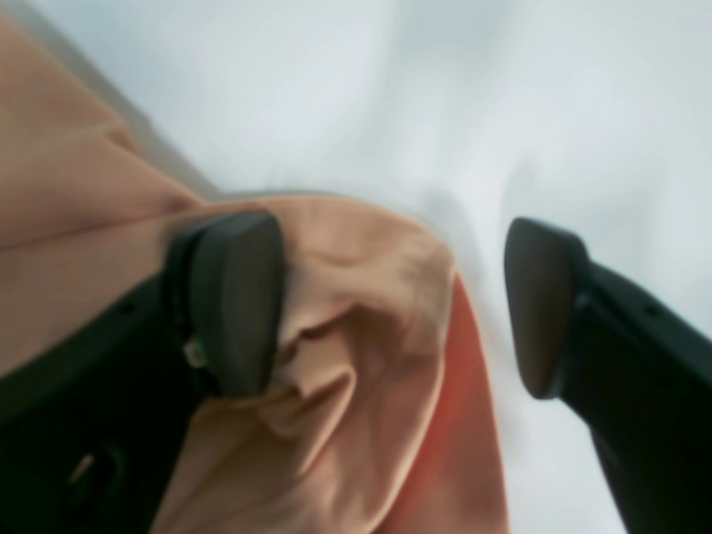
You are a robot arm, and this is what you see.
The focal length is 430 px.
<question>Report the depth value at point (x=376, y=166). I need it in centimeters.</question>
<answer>14.1</answer>
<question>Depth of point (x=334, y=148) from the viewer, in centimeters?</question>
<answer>14.2</answer>
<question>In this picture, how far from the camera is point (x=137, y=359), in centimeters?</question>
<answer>7.2</answer>
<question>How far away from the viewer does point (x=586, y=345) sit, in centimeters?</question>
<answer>7.4</answer>
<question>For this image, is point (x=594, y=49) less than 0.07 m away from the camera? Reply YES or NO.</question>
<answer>NO</answer>
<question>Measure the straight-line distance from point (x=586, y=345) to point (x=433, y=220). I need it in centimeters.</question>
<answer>7.3</answer>
